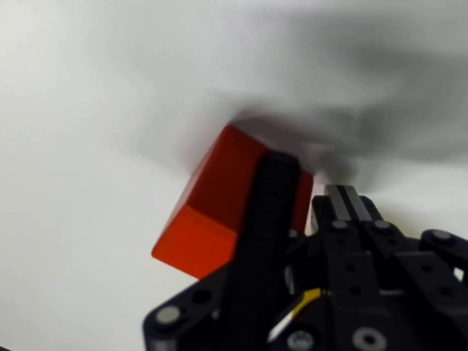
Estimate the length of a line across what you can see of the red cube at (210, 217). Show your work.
Real size ≈ 6.8 cm
Opposite edges: (183, 271), (252, 138)
Size in the image = sqrt((252 - 183)^2 + (271 - 138)^2) = 150 px
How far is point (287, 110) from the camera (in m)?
0.151
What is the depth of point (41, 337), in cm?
51.9
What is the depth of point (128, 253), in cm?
27.4
